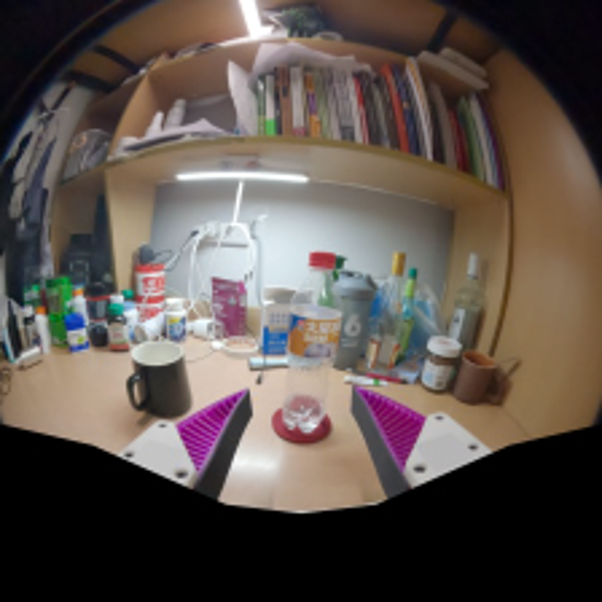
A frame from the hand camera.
**So how far is the white jug-looking container seen at [280, 296] from the dark mug seen at [159, 380]? Measure in centimeters. Digits only.**
33.6

**Report the depth value at the dark mug seen at [159, 380]. Measure in centimeters. Digits only.**
27.6

**In terms of depth, which comes first from the camera: the spot at pixel [227, 256] or the spot at pixel [178, 124]?**
spot at pixel [178, 124]

